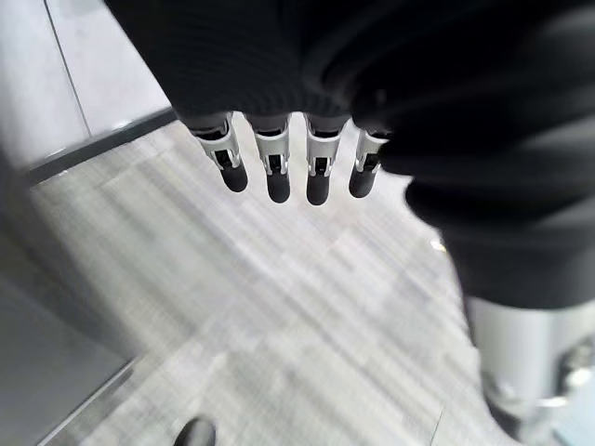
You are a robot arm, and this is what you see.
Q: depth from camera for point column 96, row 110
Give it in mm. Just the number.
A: 592
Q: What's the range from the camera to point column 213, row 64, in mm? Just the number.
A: 67
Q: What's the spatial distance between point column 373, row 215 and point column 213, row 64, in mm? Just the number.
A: 875
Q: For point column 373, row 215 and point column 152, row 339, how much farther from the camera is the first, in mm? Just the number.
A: 333
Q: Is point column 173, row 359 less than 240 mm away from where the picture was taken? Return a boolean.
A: False
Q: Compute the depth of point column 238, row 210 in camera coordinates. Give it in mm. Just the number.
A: 761
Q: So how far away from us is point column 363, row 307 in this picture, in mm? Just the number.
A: 753
